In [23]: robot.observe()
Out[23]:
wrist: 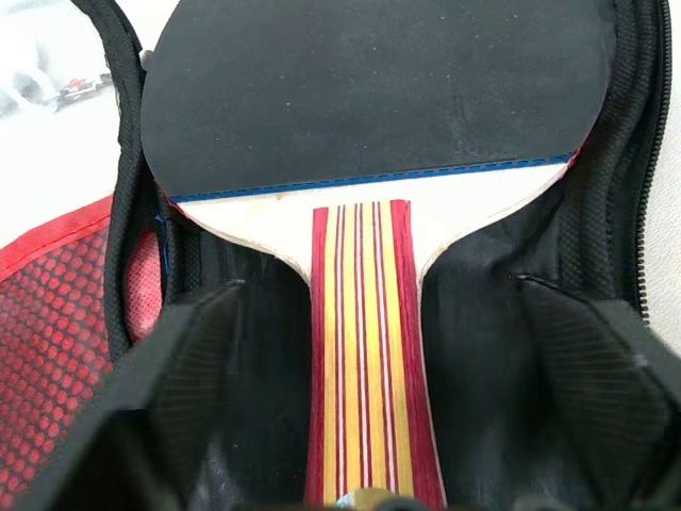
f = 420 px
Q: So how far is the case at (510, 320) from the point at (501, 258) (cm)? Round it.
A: 2
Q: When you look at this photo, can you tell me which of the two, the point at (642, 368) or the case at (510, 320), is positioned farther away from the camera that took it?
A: case at (510, 320)
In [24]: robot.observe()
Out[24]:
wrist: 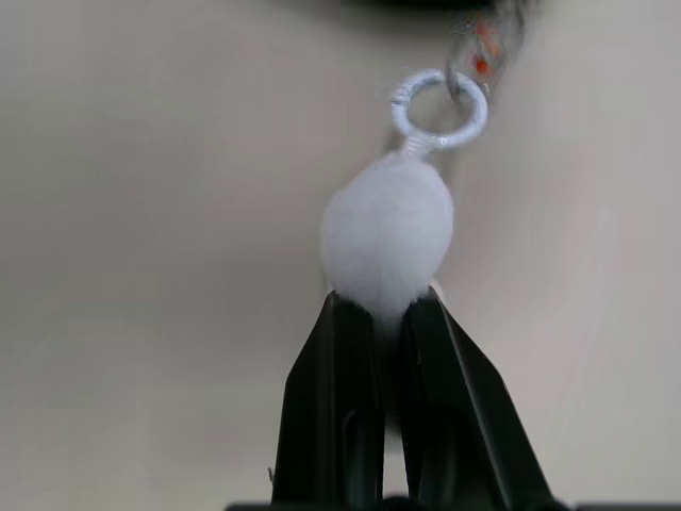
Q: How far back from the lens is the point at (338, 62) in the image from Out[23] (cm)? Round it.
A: 14
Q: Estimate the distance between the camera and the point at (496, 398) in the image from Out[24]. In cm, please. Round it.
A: 6
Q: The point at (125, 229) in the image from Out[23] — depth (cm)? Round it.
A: 14
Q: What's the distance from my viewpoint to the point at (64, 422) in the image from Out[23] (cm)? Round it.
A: 12
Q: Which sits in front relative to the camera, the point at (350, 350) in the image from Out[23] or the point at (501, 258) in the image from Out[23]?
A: point at (350, 350) in the image from Out[23]
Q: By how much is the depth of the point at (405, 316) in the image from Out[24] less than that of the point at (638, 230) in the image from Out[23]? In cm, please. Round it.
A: 5
